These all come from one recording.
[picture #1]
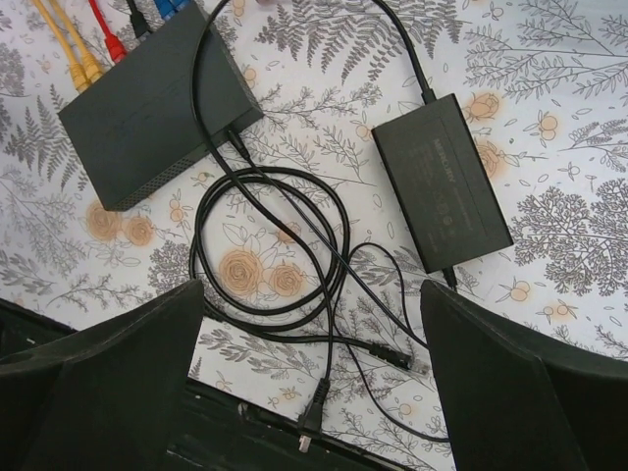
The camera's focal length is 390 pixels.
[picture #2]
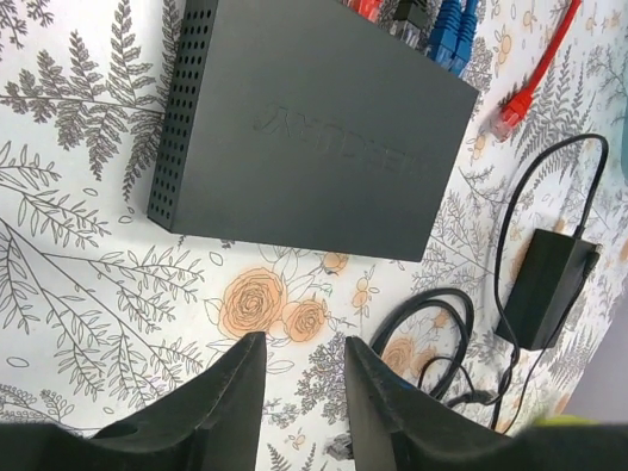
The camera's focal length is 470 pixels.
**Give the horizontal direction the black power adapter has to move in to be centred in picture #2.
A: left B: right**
A

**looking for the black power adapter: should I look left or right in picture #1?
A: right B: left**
A

